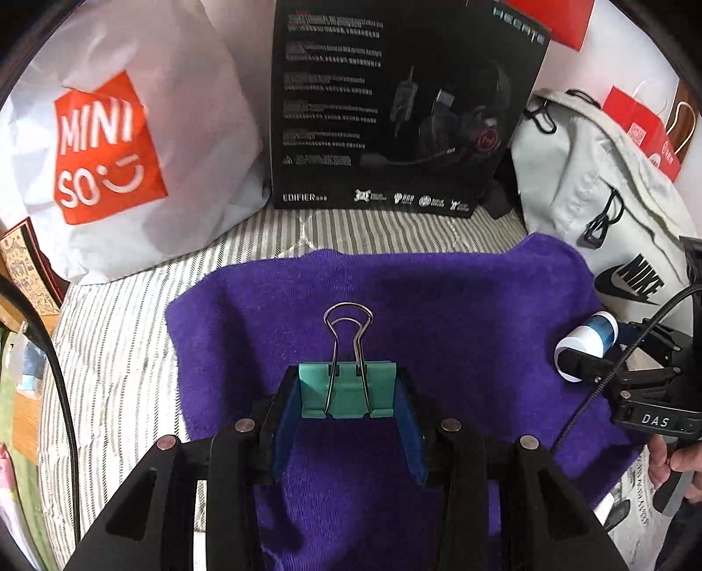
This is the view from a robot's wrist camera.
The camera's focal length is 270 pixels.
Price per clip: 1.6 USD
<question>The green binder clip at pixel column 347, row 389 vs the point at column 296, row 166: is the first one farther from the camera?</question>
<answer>No.</answer>
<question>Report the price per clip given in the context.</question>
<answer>The price per clip is 1.6 USD.</answer>
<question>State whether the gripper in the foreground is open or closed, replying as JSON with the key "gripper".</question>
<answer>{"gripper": "closed"}</answer>
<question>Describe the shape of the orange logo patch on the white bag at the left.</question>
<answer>The orange logo patch is roughly square.</answer>
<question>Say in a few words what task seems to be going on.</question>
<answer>Picking up or placing a binder clip</answer>
